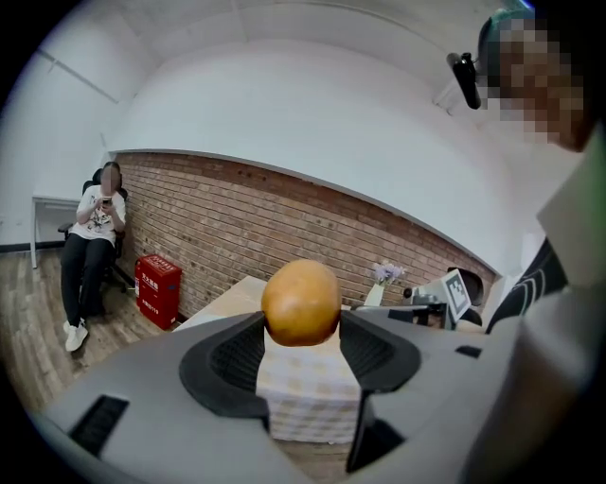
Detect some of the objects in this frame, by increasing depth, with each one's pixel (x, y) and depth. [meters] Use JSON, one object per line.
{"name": "purple flower", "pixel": [385, 273], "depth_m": 0.625}
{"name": "white vase", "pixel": [374, 298], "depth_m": 0.646}

